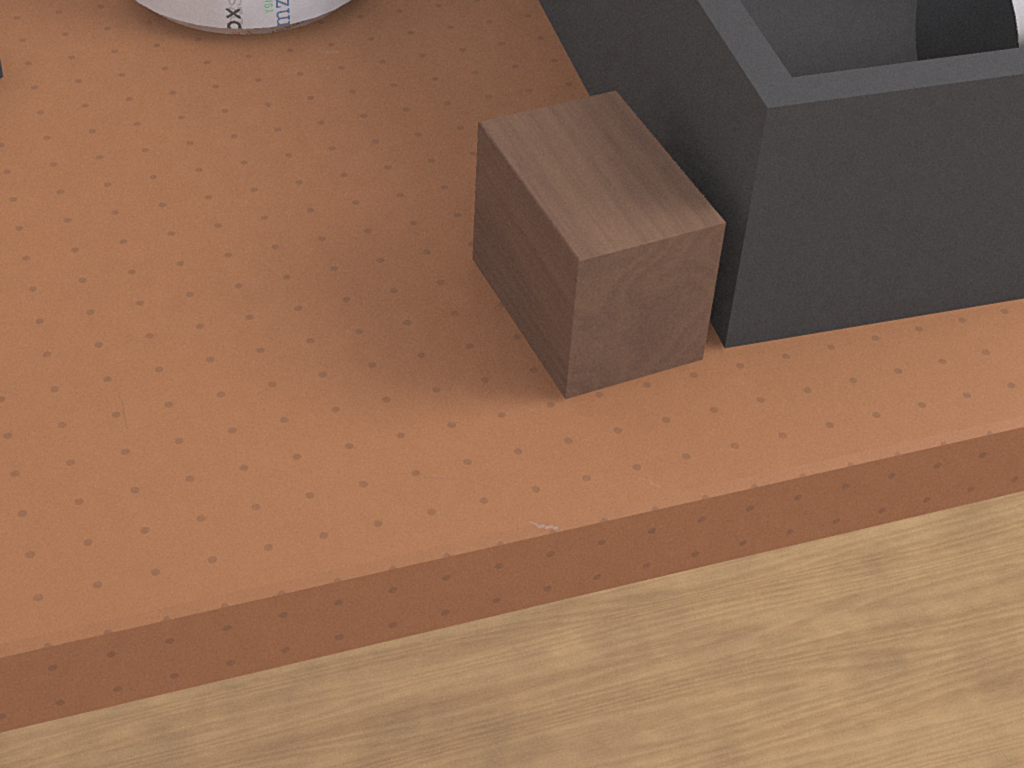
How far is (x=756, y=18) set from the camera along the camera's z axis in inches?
22.24

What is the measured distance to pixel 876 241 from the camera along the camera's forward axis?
447 millimetres

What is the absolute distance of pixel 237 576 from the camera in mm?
397

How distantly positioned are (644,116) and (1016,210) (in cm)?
10.3

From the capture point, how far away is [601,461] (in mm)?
428

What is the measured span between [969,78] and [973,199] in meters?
0.04

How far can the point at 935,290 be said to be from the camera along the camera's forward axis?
466 mm

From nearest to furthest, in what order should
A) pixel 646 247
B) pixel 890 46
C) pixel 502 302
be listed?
pixel 646 247
pixel 502 302
pixel 890 46

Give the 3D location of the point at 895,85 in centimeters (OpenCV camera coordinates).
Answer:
(8.9, -6.9, 41.5)

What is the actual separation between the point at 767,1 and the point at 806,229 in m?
0.16

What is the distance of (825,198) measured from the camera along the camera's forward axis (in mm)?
431

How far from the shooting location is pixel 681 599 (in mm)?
1595

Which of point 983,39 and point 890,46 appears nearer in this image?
point 983,39

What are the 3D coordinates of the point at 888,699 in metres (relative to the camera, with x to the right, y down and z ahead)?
(0.322, 0.270, 1.527)

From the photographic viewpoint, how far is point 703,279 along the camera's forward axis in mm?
434

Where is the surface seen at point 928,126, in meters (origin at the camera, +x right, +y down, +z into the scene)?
(0.099, -0.061, 0.424)

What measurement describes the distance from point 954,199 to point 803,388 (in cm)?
6.0

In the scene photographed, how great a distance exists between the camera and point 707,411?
44.1 cm

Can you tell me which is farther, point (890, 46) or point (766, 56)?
point (890, 46)

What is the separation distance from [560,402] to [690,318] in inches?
1.51

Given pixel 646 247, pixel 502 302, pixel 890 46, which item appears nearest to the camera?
pixel 646 247

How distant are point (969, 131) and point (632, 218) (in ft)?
0.28

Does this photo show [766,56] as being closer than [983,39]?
Yes
